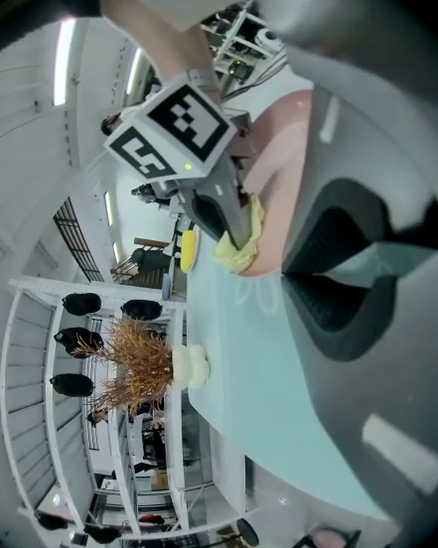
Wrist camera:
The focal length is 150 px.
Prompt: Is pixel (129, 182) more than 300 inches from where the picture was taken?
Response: Nope

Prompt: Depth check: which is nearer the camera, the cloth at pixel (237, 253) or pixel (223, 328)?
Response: cloth at pixel (237, 253)

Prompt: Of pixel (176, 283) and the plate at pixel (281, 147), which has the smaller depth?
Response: plate at pixel (281, 147)

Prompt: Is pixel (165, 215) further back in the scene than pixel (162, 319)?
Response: Yep

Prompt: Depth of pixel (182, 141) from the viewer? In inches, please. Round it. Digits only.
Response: 3

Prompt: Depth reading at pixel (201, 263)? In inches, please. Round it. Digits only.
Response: 18

